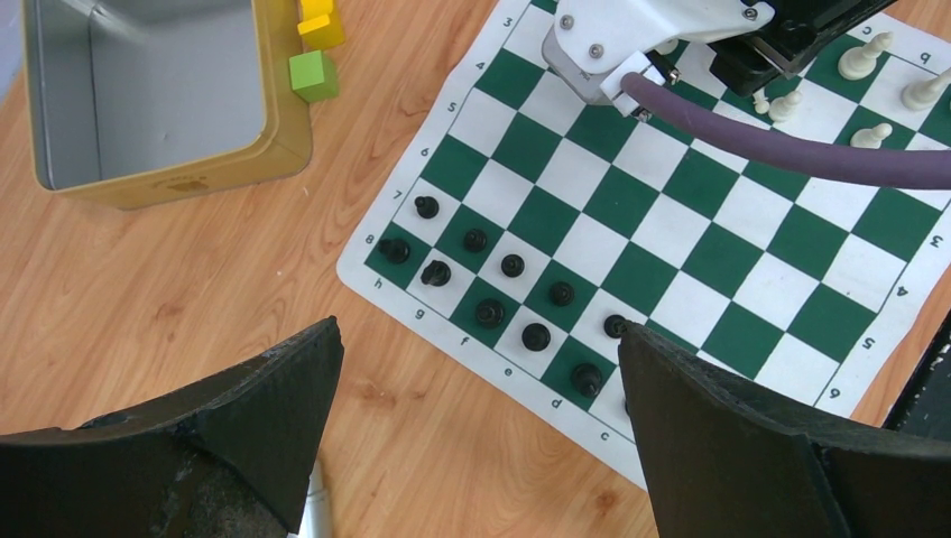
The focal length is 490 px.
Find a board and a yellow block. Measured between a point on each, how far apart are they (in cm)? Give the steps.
Board: pixel (777, 266), depth ≈ 30.4 cm
Yellow block: pixel (322, 28), depth ≈ 34.5 cm
Gap across the image ≈ 34.6 cm
Depth gap = 34.5 − 30.4 = 4.1 cm
Straight-line distance = √(gap across the image² + depth gap²) = √(34.6² + 4.1²) = 34.8 cm
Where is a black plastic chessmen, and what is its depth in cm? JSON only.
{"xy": [536, 335], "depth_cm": 32.0}
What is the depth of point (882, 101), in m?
0.301
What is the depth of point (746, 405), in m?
0.086
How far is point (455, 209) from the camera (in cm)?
34.2
